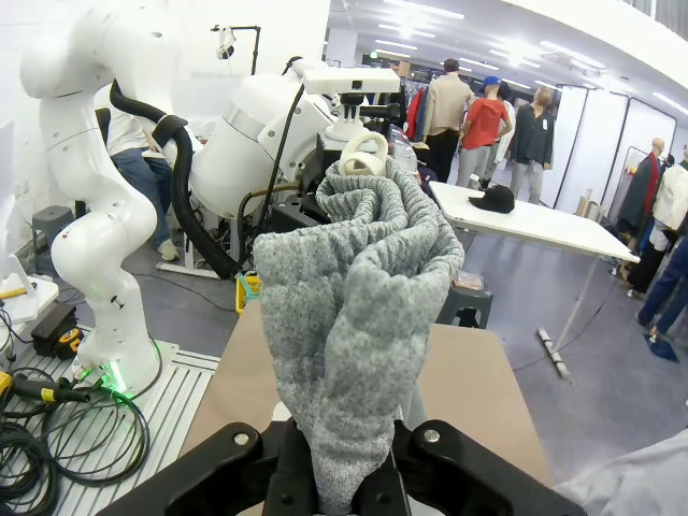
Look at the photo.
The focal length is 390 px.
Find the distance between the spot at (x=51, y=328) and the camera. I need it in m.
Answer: 0.737m.
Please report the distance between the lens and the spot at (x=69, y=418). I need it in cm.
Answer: 60.5cm.
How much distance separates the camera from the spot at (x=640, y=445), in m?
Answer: 1.552m.
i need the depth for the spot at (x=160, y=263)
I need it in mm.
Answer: 2569mm.
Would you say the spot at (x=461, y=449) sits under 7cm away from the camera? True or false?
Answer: False.
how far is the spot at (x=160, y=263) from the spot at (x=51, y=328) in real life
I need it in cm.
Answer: 193.9cm.
